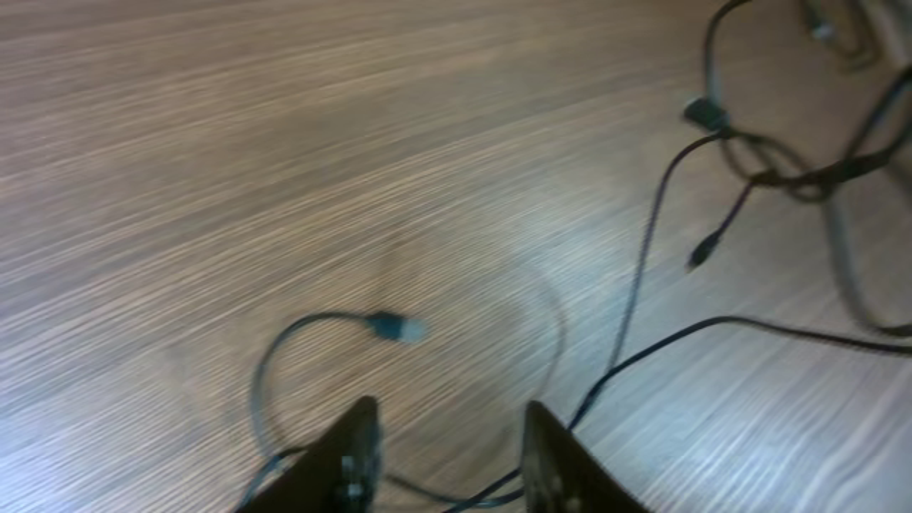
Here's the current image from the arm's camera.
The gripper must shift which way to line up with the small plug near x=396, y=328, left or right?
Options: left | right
left
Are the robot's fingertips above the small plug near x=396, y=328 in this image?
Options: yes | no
no
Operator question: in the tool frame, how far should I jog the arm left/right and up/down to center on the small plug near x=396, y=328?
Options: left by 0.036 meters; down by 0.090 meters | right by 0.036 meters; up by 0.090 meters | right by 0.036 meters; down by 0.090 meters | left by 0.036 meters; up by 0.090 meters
left by 0.036 meters; down by 0.090 meters
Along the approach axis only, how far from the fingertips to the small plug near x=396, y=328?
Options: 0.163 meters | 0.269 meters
0.163 meters
